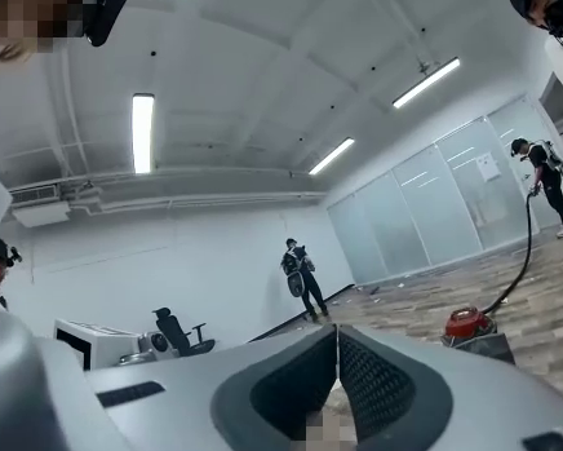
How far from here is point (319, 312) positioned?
3952mm

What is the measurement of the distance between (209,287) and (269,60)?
3923 millimetres

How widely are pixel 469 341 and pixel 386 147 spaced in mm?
4388

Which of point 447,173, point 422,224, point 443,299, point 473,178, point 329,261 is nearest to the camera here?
point 443,299

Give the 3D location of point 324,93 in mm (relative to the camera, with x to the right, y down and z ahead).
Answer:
(694, -2507, 3272)

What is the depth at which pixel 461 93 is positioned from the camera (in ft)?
7.700

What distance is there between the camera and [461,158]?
8.582ft

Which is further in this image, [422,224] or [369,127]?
[369,127]

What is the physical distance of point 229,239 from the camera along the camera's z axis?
13.901 ft

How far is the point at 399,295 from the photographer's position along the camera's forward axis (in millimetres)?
2799

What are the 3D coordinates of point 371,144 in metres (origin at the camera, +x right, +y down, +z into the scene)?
(2.084, -2.028, 4.210)

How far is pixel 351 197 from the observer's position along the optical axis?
488.3 cm

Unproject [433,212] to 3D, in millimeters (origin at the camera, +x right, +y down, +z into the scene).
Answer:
(3079, -311, 3222)

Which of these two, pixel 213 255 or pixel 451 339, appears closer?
pixel 451 339

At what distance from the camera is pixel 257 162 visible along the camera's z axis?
4.933m

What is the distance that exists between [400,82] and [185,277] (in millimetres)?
5565

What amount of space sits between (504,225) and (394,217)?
2.344m

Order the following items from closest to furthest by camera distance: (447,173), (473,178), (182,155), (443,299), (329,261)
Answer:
1. (443,299)
2. (473,178)
3. (447,173)
4. (182,155)
5. (329,261)

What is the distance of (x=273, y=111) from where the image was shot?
11.572 ft

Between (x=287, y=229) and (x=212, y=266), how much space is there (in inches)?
79.00

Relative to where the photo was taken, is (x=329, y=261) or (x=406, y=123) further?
(x=329, y=261)

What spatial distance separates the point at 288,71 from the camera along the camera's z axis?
2.720 meters

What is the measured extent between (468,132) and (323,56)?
2.990 metres
